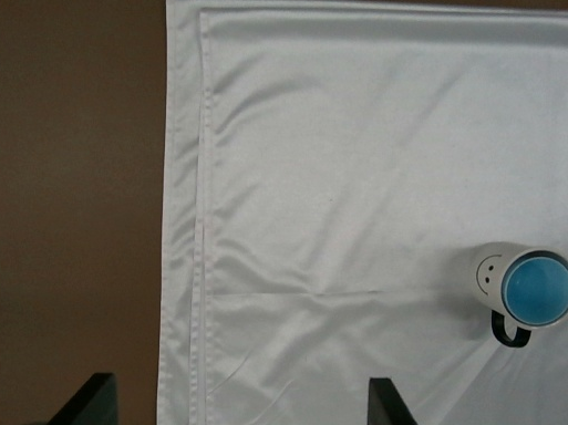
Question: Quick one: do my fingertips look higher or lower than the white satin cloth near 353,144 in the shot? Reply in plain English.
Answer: The fingertips are lower in the shot.

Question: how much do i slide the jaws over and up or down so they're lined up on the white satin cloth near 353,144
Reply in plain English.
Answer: 12 centimeters right and 14 centimeters up to line up with the white satin cloth near 353,144.

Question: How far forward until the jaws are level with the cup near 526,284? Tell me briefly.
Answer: The cup near 526,284: 31 centimeters.

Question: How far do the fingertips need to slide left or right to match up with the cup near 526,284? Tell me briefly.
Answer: Close to 29 centimeters right.

